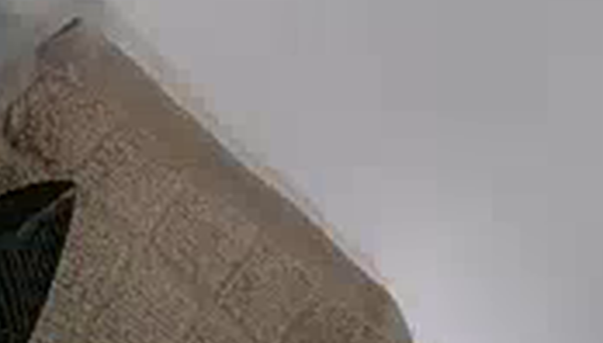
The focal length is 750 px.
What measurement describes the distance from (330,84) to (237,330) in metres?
0.09

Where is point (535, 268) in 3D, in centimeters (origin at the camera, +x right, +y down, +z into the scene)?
(9.9, 4.1, 32.0)

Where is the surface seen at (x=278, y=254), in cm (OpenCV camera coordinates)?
(-0.7, 2.5, 23.7)

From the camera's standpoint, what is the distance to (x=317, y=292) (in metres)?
0.24

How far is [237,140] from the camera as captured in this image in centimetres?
23.9

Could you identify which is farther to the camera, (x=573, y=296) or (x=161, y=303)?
(x=573, y=296)

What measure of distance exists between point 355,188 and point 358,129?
2.1 cm

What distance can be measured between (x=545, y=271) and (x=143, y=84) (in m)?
0.20

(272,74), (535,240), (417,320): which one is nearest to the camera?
(272,74)

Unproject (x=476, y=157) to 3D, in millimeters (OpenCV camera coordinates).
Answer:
(70, -6, 299)

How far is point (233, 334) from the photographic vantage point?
229mm

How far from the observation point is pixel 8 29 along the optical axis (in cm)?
20.0

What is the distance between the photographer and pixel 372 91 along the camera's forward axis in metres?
0.27

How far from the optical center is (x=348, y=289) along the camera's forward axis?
251 millimetres

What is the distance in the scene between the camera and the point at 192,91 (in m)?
0.23

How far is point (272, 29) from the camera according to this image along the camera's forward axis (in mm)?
246

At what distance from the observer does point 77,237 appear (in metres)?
0.21

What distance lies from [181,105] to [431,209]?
108 mm

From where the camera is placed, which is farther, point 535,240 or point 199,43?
point 535,240

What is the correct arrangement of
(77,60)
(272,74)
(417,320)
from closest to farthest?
(77,60)
(272,74)
(417,320)

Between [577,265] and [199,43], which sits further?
[577,265]

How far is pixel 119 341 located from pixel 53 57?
7.9 centimetres
